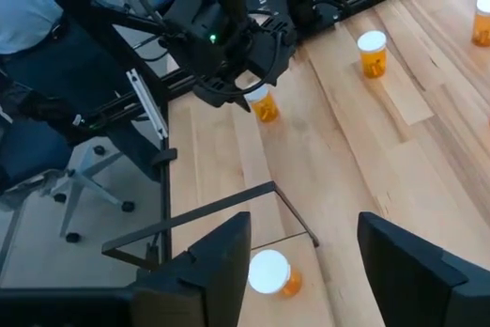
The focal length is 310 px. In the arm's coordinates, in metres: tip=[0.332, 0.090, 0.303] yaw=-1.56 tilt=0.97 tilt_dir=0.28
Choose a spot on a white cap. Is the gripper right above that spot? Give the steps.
White cap: pixel (269, 266)
Where the gripper would land: (382, 319)
Offset right in the picture ≈ -0.098 m
Offset up in the picture ≈ 0.043 m
Picture right, in the arm's axes = (cos(yaw), sin(yaw)) = (cos(-1.56), sin(-1.56)) = (0.011, -1.000)
Picture up, in the arm's axes = (-sin(yaw), cos(yaw)) = (1.000, 0.011)
Move = offset right · picture right + offset up · picture up = -0.098 · (0.011, -1.000) + 0.043 · (1.000, 0.011) = (0.042, 0.098) m
Target = tip + move = (0.332, 0.090) + (0.042, 0.098) = (0.374, 0.188) m
Length of the move = √(0.042² + 0.098²) = 0.107 m
Lined up (within 0.02 m)? 0.107 ≥ 0.02, so no
